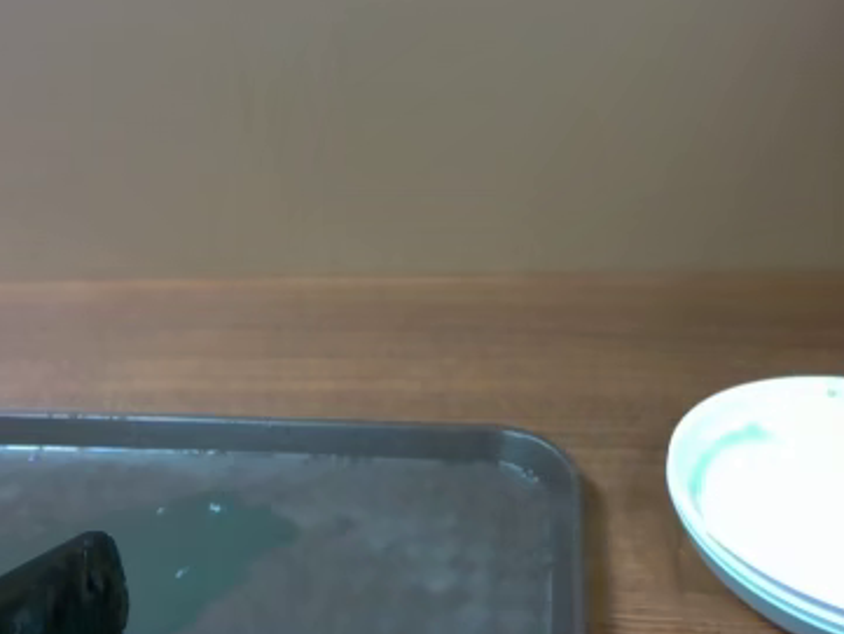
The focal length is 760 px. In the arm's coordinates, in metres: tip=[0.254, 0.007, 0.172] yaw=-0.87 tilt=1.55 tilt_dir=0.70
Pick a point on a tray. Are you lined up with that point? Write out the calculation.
Tray: pixel (351, 562)
Going straight down, the gripper lands: below the image
Gap right in the image: about -0.070 m
Gap up in the image: about 0.187 m
Image right, in the arm's axes = (cos(yaw), sin(yaw)) = (cos(-0.87), sin(-0.87)) = (0.645, -0.764)
Image up, in the arm's axes = (-sin(yaw), cos(yaw)) = (0.764, 0.645)
Move = gap right * image right + gap up * image up = -0.070 * (0.645, -0.764) + 0.187 * (0.764, 0.645) = (0.098, 0.174) m
Goal = tip + move = (0.254, 0.007) + (0.098, 0.174) = (0.352, 0.181) m
Length of the move = sqrt(0.098^2 + 0.174^2) = 0.200 m
Lined up (within 0.02 m)? 0.200 >= 0.02, so no
